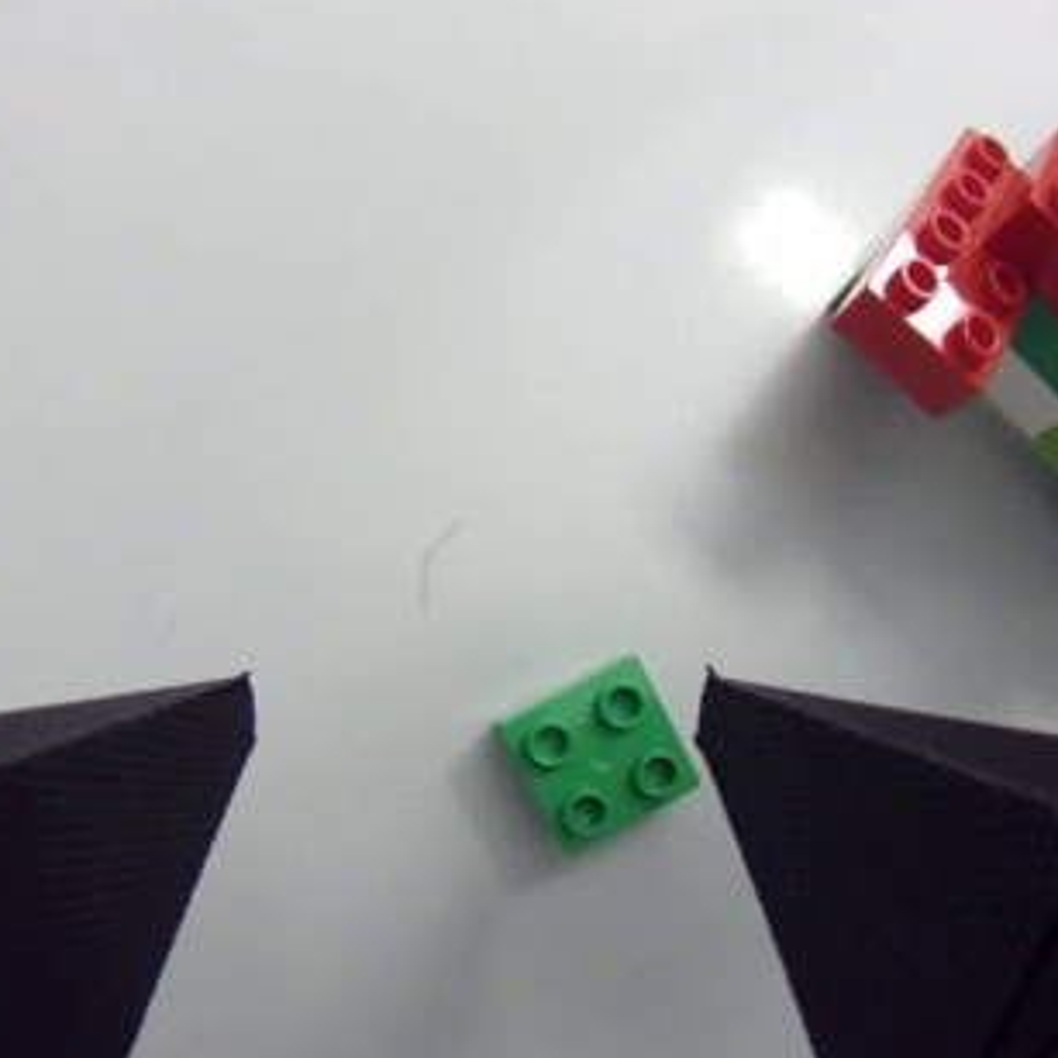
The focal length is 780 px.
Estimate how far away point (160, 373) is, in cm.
18.8
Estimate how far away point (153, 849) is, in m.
0.08
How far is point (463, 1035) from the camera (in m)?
0.15
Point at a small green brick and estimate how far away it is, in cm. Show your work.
Location: (594, 746)
Edge pixels: (533, 789), (668, 720)
Size in pixels = √((668 − 533)² + (789 − 720)²) = 152 px
True size ≈ 3.0 cm
Distance from the camera = focal length × true size / size in pixels = 780 × 3.0 / 152 = 15.4 cm
